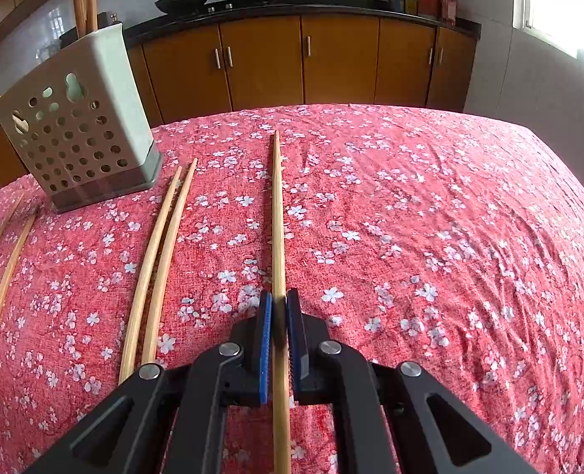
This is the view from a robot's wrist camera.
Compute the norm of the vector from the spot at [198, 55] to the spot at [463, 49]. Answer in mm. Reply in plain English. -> Looks like 1537mm.
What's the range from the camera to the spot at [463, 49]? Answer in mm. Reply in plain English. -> Around 1005mm.
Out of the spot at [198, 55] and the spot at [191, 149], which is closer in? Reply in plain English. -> The nearer one is the spot at [191, 149].
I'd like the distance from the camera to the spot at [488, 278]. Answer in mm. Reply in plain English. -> The spot at [488, 278] sits about 131mm away.
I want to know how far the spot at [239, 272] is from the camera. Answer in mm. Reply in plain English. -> I'd estimate 142mm.
